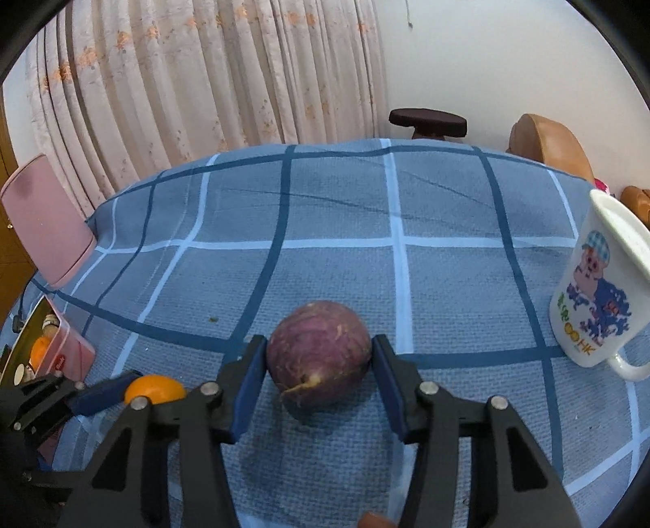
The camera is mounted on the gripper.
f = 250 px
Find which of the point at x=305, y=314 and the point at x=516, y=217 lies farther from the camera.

The point at x=516, y=217.

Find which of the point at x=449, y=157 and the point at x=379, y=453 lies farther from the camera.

The point at x=449, y=157.

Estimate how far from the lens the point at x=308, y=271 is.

Roughly 19.1 cm.

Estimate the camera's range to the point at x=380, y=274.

Roughly 17.7 cm.

